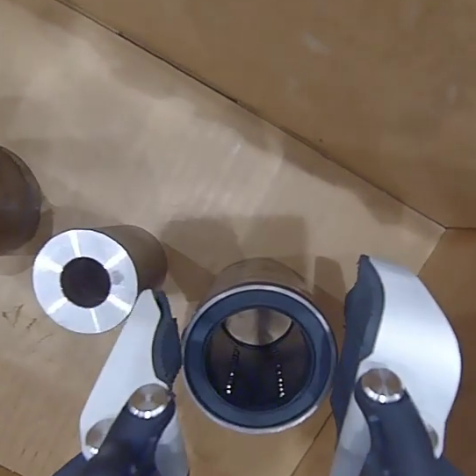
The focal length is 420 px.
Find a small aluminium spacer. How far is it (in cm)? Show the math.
Pixel: (85, 280)
Edges: (96, 229), (103, 332)
Apparent size = √((103 - 96)² + (332 - 229)²) = 103 px
Actual size ≈ 3.8 cm
Depth = focal length × actual size / apparent size = 420 × 3.8 / 103 = 15.5 cm
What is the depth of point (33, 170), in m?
0.19
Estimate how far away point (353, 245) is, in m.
0.20
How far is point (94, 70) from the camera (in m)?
0.18
